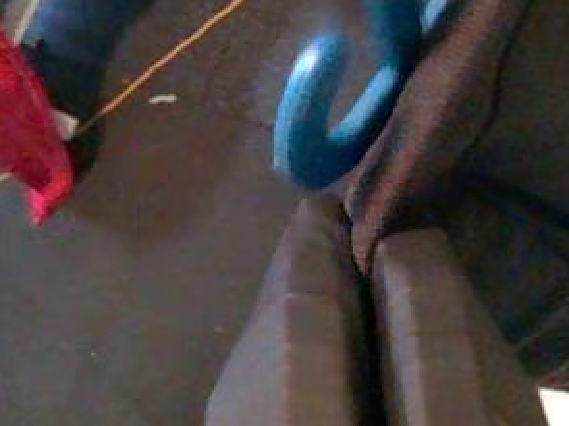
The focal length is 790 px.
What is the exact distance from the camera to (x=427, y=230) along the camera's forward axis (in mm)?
85

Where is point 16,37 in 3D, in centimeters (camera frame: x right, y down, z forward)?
(-46.7, -30.5, 134.1)

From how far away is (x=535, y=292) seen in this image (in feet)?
0.395

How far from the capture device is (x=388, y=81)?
9.2 cm

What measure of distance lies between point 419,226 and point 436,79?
0.66 inches

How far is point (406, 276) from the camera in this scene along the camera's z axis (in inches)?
2.93

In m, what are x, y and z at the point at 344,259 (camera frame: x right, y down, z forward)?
(0.006, 0.005, 0.082)

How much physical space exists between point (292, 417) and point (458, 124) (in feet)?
0.131

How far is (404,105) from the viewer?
3.43 inches

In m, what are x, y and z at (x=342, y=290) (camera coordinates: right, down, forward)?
(0.006, 0.007, 0.077)

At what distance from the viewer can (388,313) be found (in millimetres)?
73

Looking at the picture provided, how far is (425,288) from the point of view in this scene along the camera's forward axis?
0.240 ft

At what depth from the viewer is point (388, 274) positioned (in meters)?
0.076

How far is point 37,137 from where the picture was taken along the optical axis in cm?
130.9
